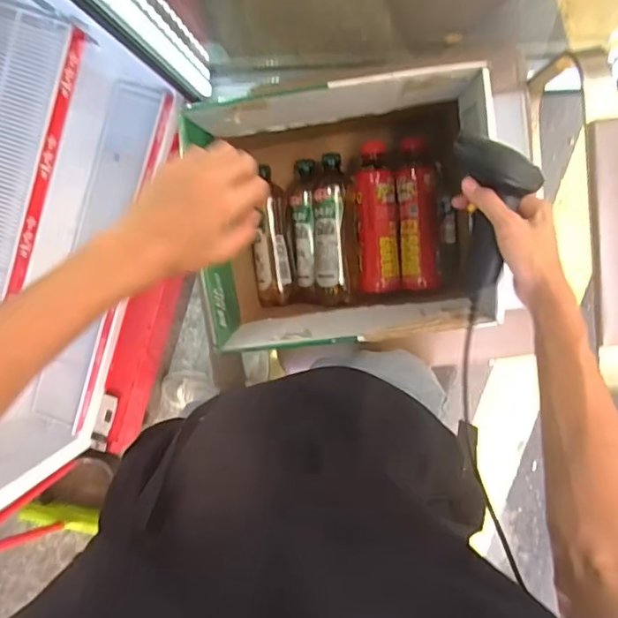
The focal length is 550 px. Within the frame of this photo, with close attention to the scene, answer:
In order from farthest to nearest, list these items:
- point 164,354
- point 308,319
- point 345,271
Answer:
point 164,354
point 345,271
point 308,319

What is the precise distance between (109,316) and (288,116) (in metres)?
0.759

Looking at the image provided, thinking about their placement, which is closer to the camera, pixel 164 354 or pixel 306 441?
pixel 306 441

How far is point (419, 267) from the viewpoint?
85.7 cm

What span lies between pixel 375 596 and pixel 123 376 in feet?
3.860

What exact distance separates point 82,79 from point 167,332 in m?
0.630

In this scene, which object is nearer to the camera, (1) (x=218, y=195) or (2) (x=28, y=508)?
(1) (x=218, y=195)

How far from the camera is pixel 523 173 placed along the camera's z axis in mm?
542

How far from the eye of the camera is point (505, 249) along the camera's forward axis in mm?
532

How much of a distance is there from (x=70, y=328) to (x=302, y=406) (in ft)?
0.660

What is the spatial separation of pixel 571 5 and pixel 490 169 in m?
1.248

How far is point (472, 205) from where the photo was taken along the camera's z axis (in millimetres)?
565

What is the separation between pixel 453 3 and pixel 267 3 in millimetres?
478

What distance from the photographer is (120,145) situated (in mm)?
1226

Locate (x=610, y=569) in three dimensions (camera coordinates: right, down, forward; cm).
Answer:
(20.8, 17.9, 38.1)

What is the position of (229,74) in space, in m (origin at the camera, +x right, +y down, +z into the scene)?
(-0.172, -0.510, 1.202)

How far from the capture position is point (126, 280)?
0.430m

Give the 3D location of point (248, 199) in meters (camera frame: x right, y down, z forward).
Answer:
(-0.055, -0.099, 0.499)

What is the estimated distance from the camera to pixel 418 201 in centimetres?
84.8

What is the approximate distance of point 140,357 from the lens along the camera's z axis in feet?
4.386

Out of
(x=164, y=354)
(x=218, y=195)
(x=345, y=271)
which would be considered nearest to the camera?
(x=218, y=195)

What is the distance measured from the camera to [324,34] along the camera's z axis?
1.450m
